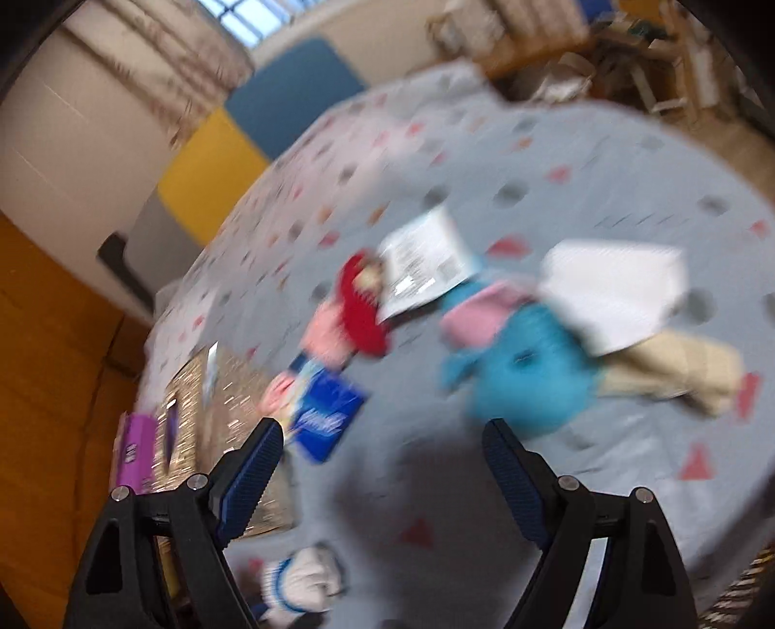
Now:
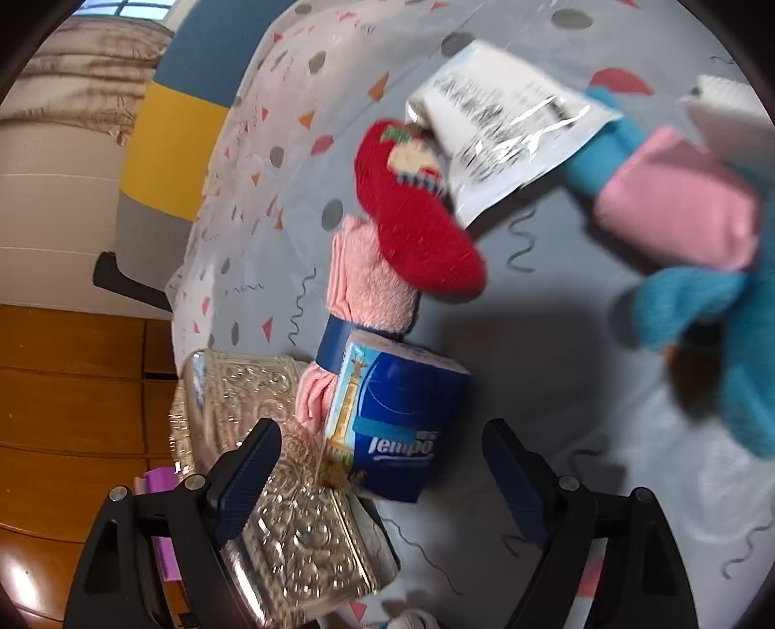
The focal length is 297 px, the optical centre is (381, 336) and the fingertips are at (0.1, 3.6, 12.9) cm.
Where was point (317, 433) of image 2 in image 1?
[275, 410]
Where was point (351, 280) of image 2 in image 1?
[320, 333]
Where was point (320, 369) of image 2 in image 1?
[288, 374]
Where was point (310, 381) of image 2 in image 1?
[278, 381]
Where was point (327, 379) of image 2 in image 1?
[289, 381]
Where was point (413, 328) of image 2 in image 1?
[346, 368]
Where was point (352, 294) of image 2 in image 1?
[318, 340]
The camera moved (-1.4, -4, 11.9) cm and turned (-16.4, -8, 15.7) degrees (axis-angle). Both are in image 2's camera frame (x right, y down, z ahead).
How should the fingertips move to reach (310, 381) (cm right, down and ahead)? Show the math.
Same point in image 1: (278, 381)
Lens distortion: small
Without the rotation = (278, 381) rotated by (16.4, 8, -15.7) degrees = (327, 316)
Shift in y = 316 − 381 = -65 px
Pixels from centre = 316 − 336 = -20 px
Depth = (focal length × move down − pixels from centre × move ahead) ÷ shift = (297 × (-4) − (-20) × 11.9) ÷ (-65) = (-1188 − (-238)) ÷ (-65) = -950 ÷ (-65) = 14.6 cm
Right of the camera = (x − centre x) × depth ÷ focal length = (310 − 381) × 14.6 ÷ 297 = -3.5 cm
Down from the camera = (y − centre y) × depth ÷ focal length = (381 − 336) × 14.6 ÷ 297 = 2.2 cm
Offset = (right, down, depth) − fingertips = (-3.5, 2.2, 14.6) − (0.1, 3.6, 12.9) = (-3.6, -1.4, 1.7) cm
Between the fingers? no
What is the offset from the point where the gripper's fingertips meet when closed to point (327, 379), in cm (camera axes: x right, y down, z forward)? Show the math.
Same point in image 1: (289, 381)
Lens distortion: small
Without the rotation = (289, 381) rotated by (16.4, 8, -15.7) degrees = (337, 313)
Shift in y = 313 − 379 = -66 px
Pixels from centre = 313 − 336 = -23 px
Depth = (focal length × move down − pixels from centre × move ahead) ÷ shift = (297 × (-4) − (-23) × 11.9) ÷ (-66) = (-1188 − (-273.7)) ÷ (-66) = -914.3 ÷ (-66) = 13.9 cm
Right of the camera = (x − centre x) × depth ÷ focal length = (327 − 381) × 13.9 ÷ 297 = -2.5 cm
Down from the camera = (y − centre y) × depth ÷ focal length = (379 − 336) × 13.9 ÷ 297 = 2.0 cm
Offset = (right, down, depth) − fingertips = (-2.5, 2.0, 13.9) − (0.1, 3.6, 12.9) = (-2.6, -1.6, 1.0) cm
Between the fingers? maybe
